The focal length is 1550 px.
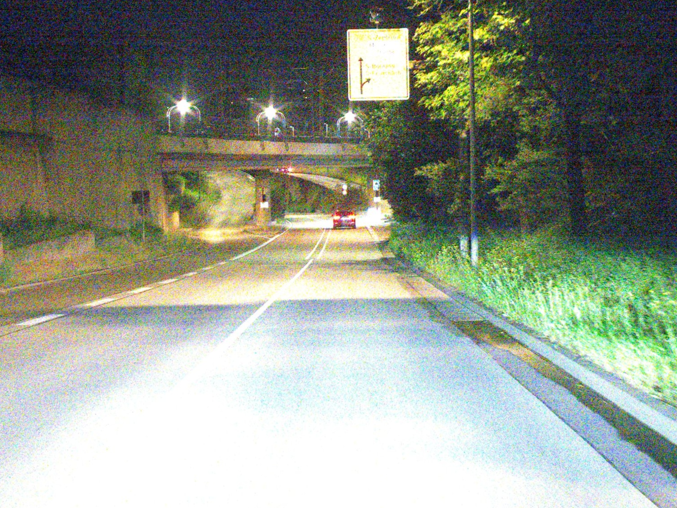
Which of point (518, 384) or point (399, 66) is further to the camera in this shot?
point (399, 66)

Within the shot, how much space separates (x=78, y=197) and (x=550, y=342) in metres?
47.1

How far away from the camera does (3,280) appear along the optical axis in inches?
1489

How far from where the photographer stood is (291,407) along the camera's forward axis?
13.2 metres

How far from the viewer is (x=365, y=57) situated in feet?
147

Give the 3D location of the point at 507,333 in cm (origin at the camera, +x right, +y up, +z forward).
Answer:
(240, -112, 2202)

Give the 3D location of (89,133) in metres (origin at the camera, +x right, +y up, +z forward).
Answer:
(-10.55, 5.06, 65.54)

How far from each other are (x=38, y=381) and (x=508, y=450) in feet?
19.9

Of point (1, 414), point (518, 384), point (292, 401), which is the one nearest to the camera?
point (1, 414)

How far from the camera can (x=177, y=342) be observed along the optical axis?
20259mm

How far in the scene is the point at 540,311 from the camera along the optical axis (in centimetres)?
2039

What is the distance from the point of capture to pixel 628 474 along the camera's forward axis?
31.8 ft

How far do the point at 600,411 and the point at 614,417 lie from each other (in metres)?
0.57

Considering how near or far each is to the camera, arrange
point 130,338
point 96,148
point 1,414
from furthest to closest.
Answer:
point 96,148 > point 130,338 > point 1,414

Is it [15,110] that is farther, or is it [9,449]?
[15,110]

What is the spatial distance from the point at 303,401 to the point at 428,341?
7412 mm

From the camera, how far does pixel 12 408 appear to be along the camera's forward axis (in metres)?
12.9

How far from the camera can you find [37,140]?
5645 centimetres

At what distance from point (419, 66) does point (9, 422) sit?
3374 centimetres

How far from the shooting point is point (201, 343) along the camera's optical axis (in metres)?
20.2

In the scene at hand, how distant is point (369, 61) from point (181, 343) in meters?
25.6

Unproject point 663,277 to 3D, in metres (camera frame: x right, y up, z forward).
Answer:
(4.55, -0.33, 21.57)

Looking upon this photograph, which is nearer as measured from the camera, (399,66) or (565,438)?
(565,438)
